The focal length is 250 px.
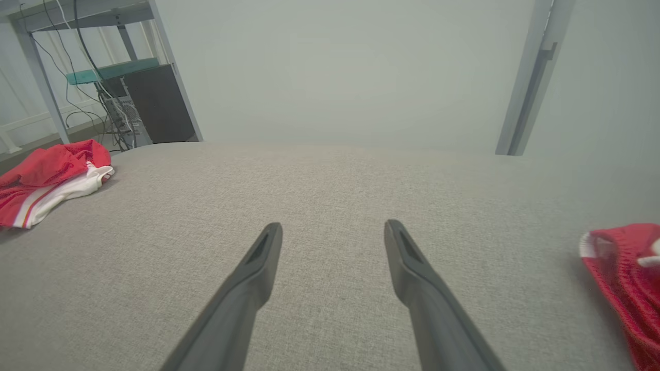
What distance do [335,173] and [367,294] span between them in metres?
0.199

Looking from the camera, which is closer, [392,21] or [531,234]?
[531,234]

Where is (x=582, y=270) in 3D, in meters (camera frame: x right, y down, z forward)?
(0.206, 0.052, 0.197)

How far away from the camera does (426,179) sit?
32.9 centimetres

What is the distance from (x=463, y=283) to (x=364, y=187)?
0.161 m

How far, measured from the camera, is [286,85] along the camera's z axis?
731mm

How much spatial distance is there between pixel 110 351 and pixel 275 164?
0.289 m

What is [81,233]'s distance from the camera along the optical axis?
0.969 feet

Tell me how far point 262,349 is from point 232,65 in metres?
0.809

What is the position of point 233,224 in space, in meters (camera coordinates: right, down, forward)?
(-0.104, 0.019, 0.277)

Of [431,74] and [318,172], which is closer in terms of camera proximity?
[318,172]

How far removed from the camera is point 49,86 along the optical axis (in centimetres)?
113.9

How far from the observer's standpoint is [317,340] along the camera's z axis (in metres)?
0.173

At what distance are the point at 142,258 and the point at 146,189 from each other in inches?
6.47

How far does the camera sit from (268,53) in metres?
0.694

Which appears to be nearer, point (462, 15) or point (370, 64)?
point (462, 15)

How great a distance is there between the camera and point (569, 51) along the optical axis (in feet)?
1.664

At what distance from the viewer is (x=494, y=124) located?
63.1cm

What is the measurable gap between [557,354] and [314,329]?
0.155 meters

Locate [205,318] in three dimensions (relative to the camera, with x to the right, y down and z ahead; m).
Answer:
(-0.031, 0.029, 0.064)

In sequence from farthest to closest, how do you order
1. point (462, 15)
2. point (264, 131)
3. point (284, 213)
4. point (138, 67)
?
point (138, 67) → point (264, 131) → point (462, 15) → point (284, 213)

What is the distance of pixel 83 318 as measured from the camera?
0.681 feet

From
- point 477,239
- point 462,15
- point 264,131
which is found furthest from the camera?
point 264,131
